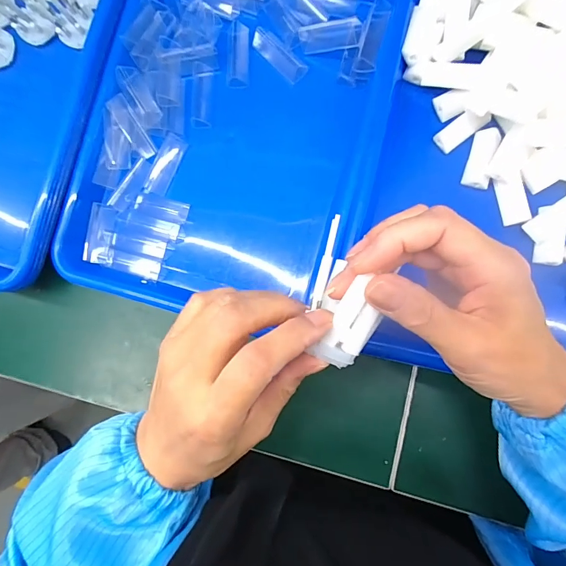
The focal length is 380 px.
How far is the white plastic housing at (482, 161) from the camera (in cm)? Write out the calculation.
Edge pixels: (491, 127), (473, 188)
True size ≈ 5.1 cm
Size in pixels = sqrt((491 - 473)^2 + (188 - 127)^2) = 64 px
Distance from the camera = focal length * true size / size in pixels = 380 * 5.1 / 64 = 30.3 cm
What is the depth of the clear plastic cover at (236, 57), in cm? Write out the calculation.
Edge pixels: (237, 20), (236, 87)
True size ≈ 6.2 cm
Size in pixels = sqrt((237 - 236)^2 + (87 - 20)^2) = 67 px
Distance from the camera = focal length * true size / size in pixels = 380 * 6.2 / 67 = 35.2 cm
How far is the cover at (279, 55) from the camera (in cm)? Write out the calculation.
Edge pixels: (255, 31), (302, 77)
True size ≈ 5.9 cm
Size in pixels = sqrt((302 - 255)^2 + (77 - 31)^2) = 66 px
Distance from the camera = focal length * true size / size in pixels = 380 * 5.9 / 66 = 34.0 cm
